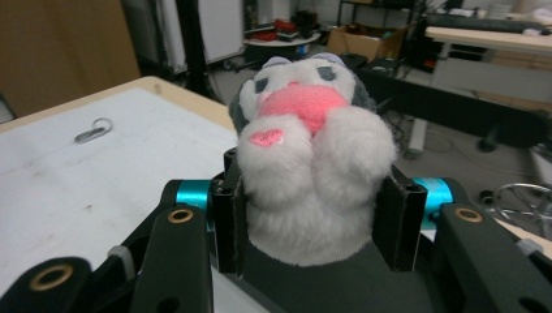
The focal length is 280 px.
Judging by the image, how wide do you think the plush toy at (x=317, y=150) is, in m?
0.042 m
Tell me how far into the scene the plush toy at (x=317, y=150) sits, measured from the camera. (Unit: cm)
7.6 cm
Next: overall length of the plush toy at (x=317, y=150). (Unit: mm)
69 mm
